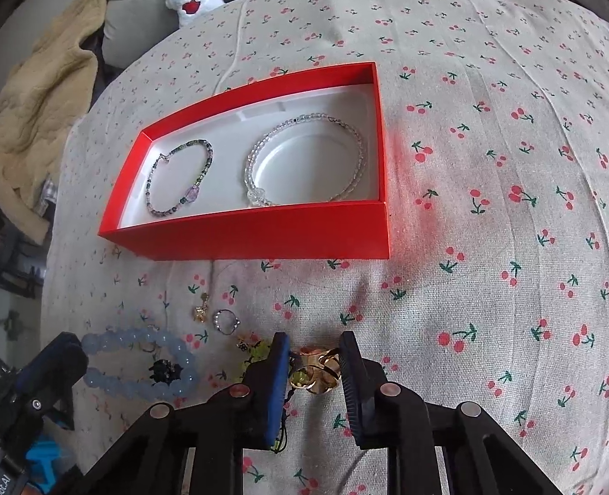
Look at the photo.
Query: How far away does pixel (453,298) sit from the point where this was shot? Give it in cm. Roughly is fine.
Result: Depth: 11 centimetres.
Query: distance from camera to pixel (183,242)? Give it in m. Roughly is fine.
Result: Roughly 0.14 metres from the viewpoint.
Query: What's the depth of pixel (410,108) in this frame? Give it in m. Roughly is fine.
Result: About 0.16 metres from the camera.
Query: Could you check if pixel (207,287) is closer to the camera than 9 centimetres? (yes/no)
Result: No.
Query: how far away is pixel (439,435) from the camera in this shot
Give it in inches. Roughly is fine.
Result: Around 2 inches.
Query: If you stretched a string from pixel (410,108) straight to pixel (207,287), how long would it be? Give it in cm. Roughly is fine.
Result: Straight line: 18 centimetres.
